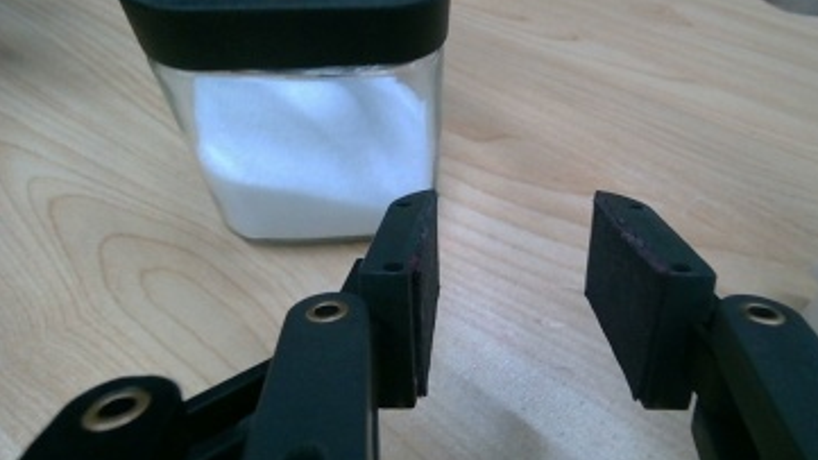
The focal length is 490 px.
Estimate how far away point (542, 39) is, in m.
0.264
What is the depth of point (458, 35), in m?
0.261
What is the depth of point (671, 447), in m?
0.126
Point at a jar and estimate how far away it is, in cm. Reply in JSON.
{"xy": [291, 30], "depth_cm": 10.4}
